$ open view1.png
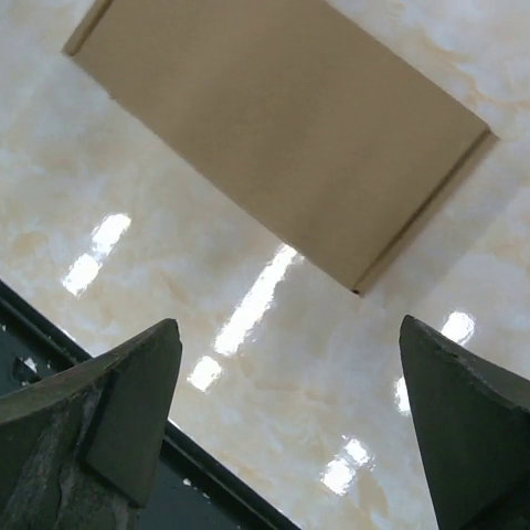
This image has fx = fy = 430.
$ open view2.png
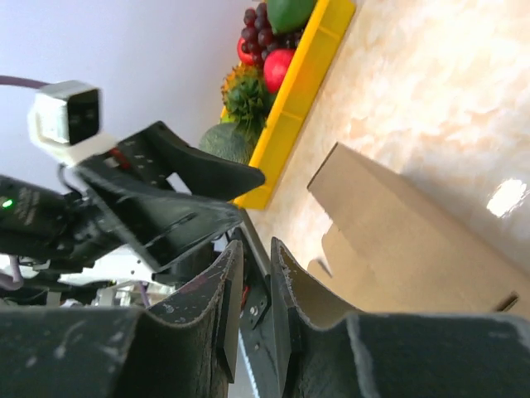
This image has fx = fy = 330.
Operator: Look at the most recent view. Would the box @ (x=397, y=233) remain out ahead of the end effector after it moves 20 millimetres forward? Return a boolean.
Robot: True
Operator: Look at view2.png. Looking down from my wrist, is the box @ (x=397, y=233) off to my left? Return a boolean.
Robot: False
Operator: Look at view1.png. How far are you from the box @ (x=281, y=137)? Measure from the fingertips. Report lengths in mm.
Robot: 89 millimetres.
